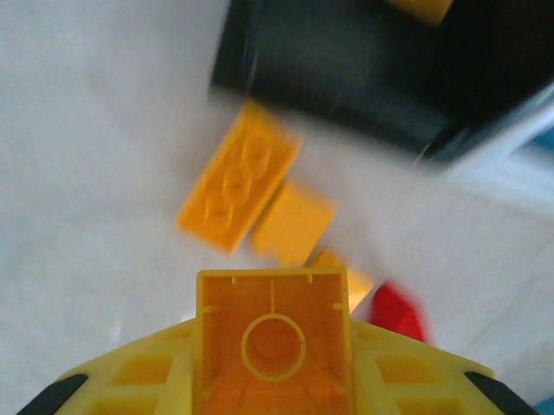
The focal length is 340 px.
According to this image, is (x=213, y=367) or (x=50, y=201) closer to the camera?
(x=213, y=367)

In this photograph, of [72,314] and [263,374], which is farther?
[72,314]

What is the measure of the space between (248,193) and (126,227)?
68 mm

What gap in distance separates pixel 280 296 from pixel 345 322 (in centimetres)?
1.5

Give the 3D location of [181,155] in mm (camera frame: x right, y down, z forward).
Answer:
(-46, -27, 173)

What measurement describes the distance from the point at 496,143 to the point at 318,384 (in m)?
0.134

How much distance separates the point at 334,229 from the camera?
201 millimetres

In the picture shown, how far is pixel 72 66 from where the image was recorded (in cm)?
15.4

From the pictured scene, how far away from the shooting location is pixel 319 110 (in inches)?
5.73

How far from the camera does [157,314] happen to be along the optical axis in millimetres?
192

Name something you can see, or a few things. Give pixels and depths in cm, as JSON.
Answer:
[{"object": "yellow lego", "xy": [273, 341], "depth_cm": 7.3}]

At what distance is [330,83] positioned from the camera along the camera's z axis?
13.7 cm

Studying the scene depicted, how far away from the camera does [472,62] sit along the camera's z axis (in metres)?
0.152

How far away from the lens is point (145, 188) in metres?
0.173

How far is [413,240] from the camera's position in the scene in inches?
8.41

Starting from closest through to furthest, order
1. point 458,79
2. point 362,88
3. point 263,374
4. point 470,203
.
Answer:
1. point 263,374
2. point 362,88
3. point 458,79
4. point 470,203

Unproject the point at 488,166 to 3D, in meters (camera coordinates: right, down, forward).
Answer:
(0.105, -0.020, 0.163)

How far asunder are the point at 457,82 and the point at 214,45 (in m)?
0.117
